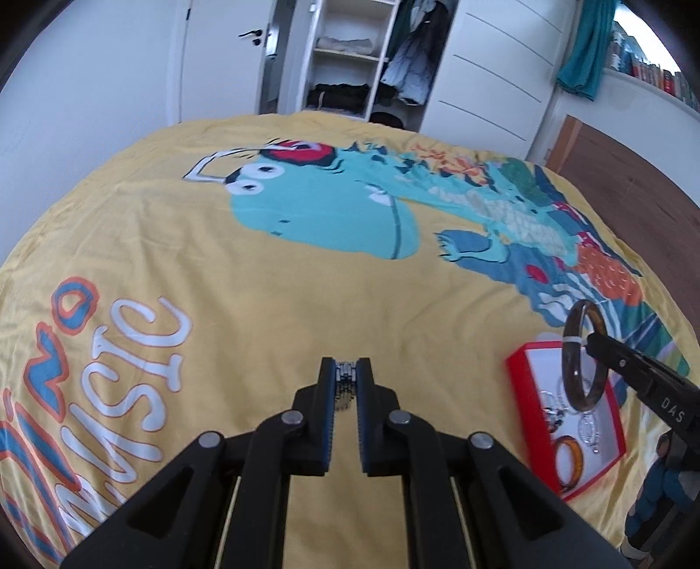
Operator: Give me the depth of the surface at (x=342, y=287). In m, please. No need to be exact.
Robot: 0.31 m
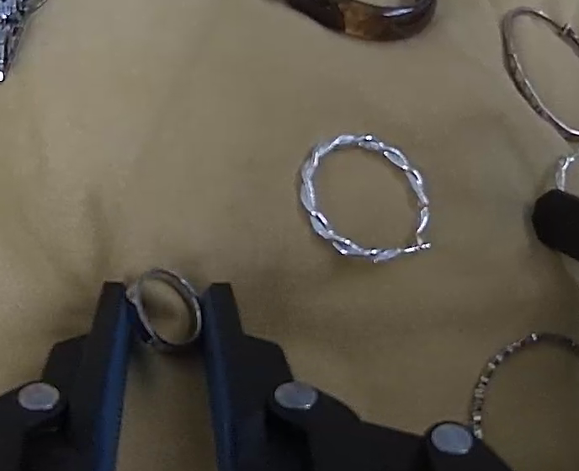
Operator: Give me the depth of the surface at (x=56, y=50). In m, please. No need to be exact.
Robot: 0.13 m
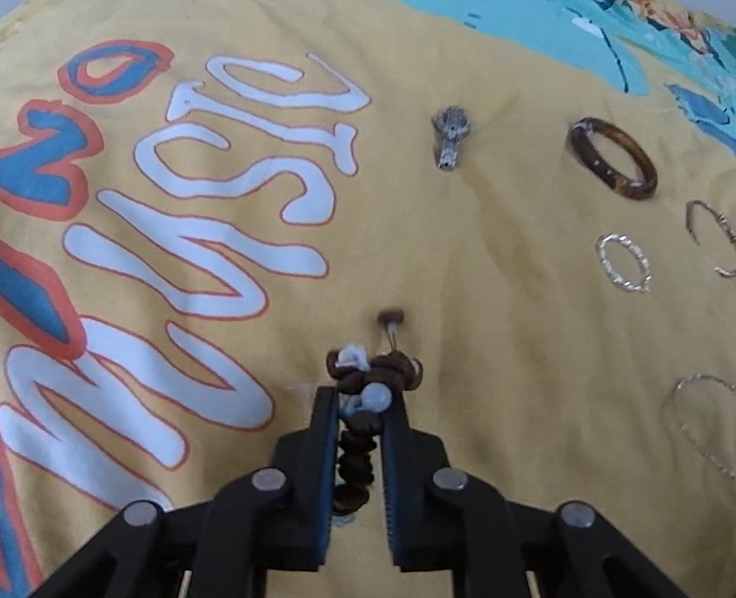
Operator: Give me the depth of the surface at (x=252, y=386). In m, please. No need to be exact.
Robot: 0.14 m
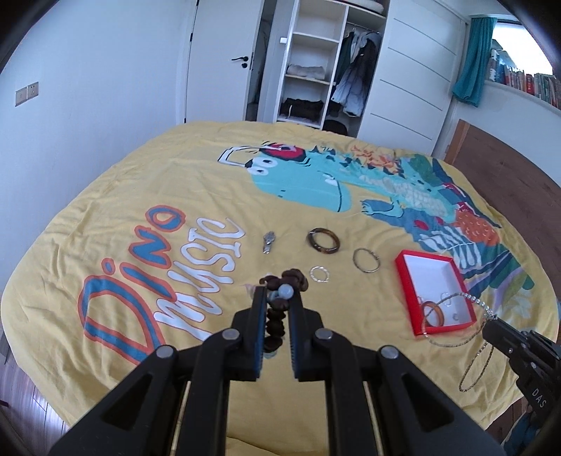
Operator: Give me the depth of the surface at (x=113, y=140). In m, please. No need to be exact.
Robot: 1.18 m
